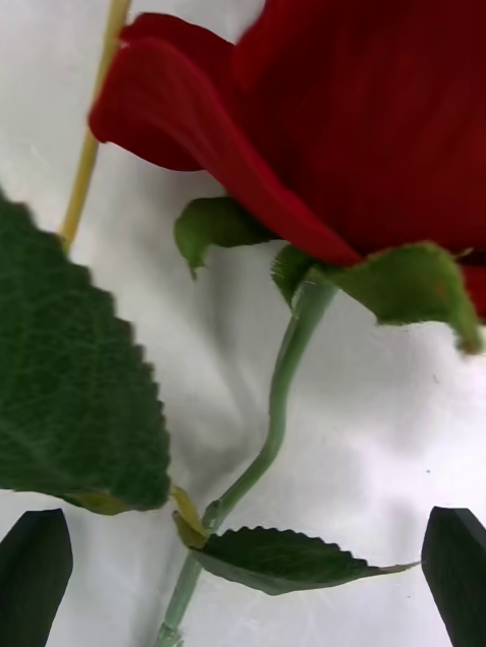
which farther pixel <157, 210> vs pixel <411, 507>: pixel <411, 507>
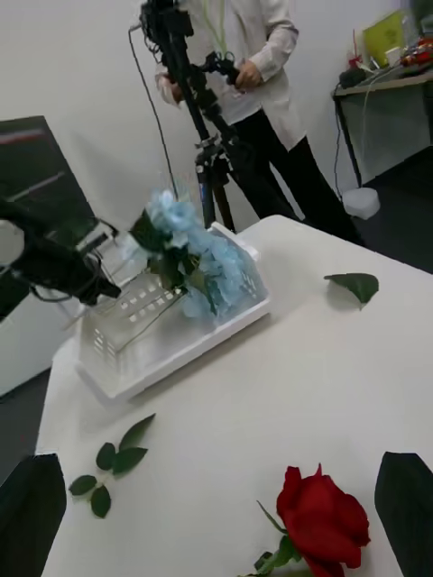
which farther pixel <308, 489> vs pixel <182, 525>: pixel <182, 525>
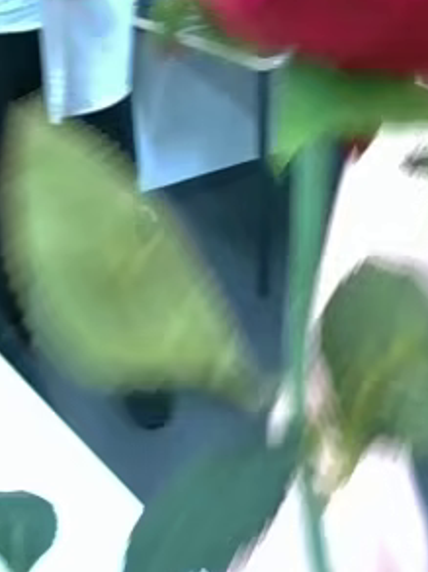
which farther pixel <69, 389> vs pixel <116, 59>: pixel <69, 389>
